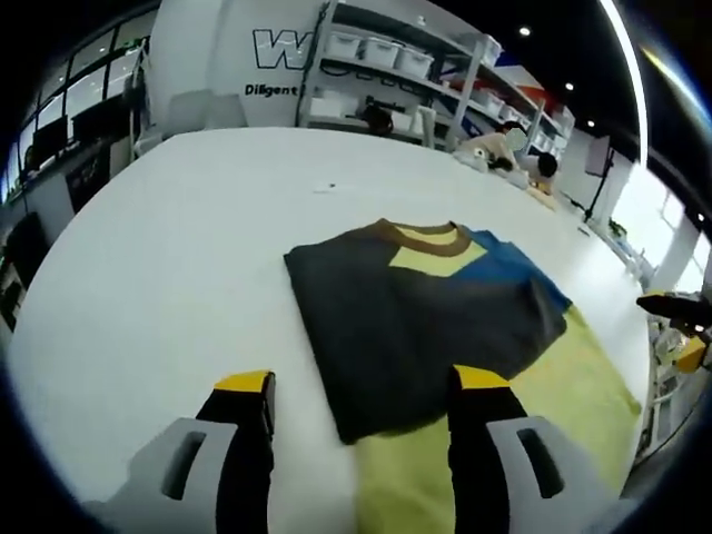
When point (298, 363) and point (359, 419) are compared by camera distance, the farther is point (298, 363).
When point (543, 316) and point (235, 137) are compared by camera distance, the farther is point (235, 137).
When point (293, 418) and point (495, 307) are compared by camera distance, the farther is point (495, 307).
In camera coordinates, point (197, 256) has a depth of seven inches.
